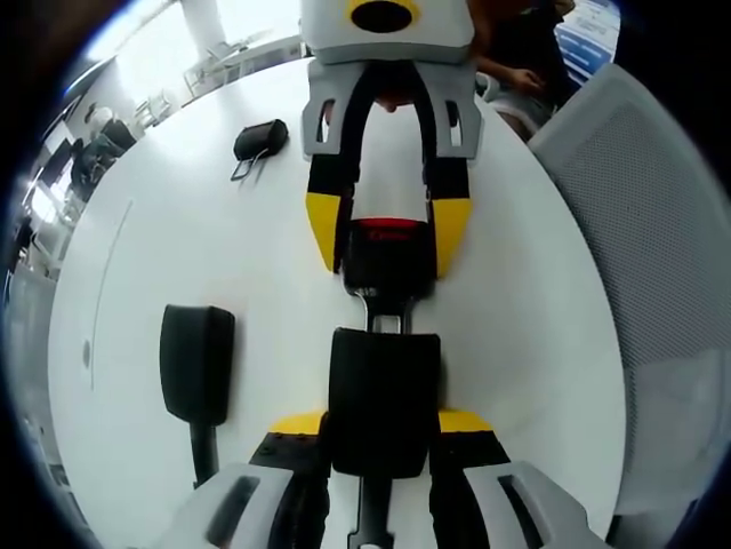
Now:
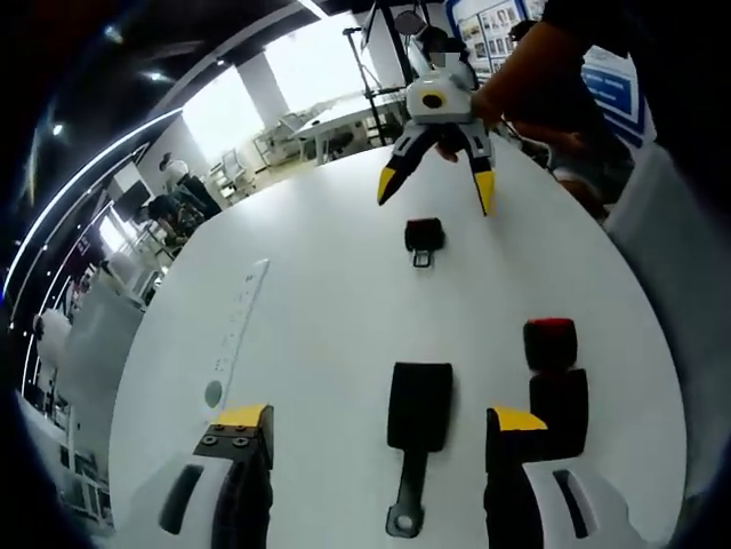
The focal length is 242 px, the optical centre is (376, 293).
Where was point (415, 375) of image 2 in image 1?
[179, 318]
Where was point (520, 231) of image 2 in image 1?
[395, 129]
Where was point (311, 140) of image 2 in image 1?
[236, 66]
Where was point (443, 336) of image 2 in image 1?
[242, 263]
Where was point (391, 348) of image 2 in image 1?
[190, 281]
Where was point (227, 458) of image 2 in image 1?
on the gripper
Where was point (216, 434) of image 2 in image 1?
on the gripper
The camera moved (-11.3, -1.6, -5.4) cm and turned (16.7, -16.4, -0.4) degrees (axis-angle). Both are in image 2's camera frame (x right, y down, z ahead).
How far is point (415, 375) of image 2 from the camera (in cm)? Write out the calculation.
Match in image 1: (179, 318)
Lens distortion: too large to triangulate
Depth by eye ≈ 18.2 cm
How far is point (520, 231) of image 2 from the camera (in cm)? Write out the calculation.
Match in image 1: (395, 129)
Lens distortion: too large to triangulate
Depth by eye ≈ 28.1 cm
